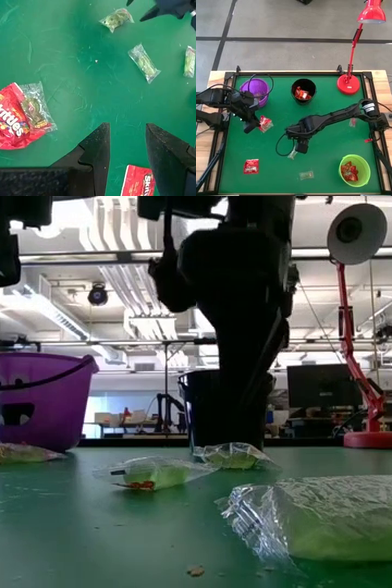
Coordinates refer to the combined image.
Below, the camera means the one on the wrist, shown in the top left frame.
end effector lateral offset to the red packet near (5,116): Left by 15 cm
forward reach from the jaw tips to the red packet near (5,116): 11 cm
